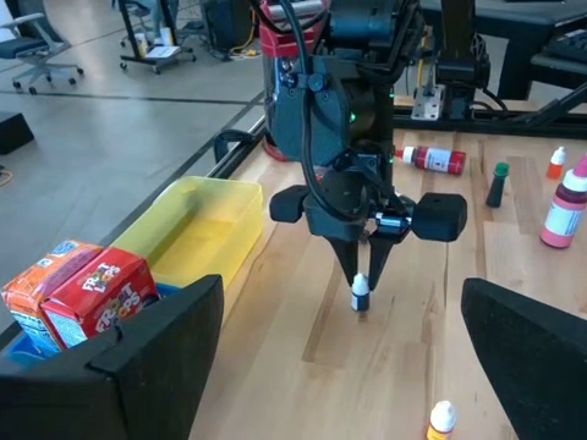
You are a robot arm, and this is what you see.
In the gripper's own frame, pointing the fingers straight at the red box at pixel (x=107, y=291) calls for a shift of 7 inches to the left and 4 inches down.
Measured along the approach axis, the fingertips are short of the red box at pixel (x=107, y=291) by 7 inches.
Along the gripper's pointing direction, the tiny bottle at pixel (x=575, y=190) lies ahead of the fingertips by 11 inches.
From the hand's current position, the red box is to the left.
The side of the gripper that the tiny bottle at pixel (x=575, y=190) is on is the right.
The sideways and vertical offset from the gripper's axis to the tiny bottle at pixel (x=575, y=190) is 10 inches to the right and 2 inches down.
